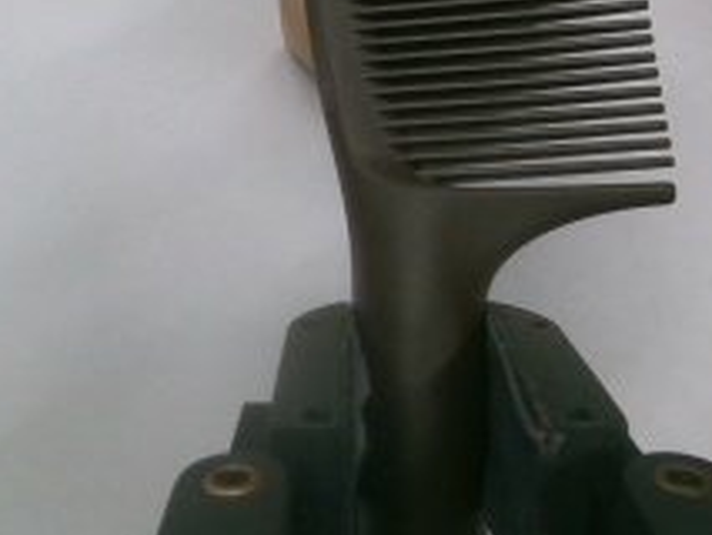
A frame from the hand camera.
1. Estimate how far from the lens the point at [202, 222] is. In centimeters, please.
It's about 21.1 cm away.
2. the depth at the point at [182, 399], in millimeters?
Somewhere near 177 mm.
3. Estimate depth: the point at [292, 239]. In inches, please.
8.3 in.
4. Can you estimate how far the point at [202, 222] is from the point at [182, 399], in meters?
Best guess: 0.057 m.
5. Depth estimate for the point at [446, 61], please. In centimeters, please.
I'd estimate 9.5 cm.
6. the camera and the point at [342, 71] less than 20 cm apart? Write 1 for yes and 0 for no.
1
